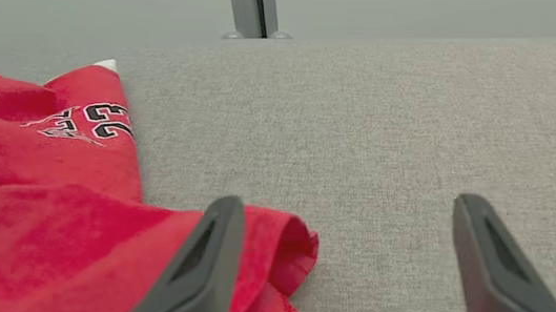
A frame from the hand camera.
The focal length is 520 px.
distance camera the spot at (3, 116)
About 27.7 cm
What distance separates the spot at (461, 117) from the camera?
About 29.5 cm
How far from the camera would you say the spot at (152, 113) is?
About 32.1 cm
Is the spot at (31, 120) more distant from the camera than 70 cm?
No
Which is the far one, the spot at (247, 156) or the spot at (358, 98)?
The spot at (358, 98)
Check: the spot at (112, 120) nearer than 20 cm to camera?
No
